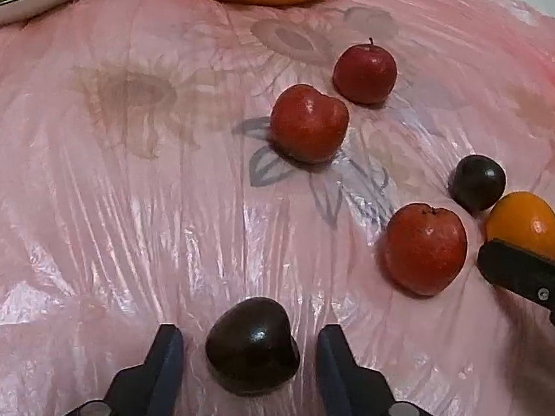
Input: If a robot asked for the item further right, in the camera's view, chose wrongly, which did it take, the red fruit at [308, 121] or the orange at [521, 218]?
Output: the red fruit
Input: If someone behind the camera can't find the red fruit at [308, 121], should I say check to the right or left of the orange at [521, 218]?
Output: left
